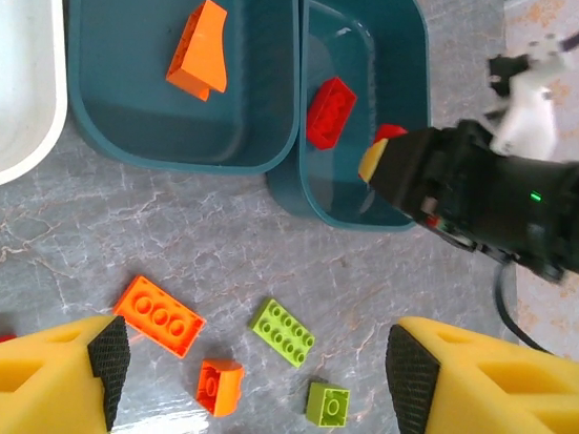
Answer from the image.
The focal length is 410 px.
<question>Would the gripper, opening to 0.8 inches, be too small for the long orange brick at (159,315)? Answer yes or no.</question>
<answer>Yes.</answer>
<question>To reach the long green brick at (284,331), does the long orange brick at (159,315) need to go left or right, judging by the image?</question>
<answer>Right.</answer>
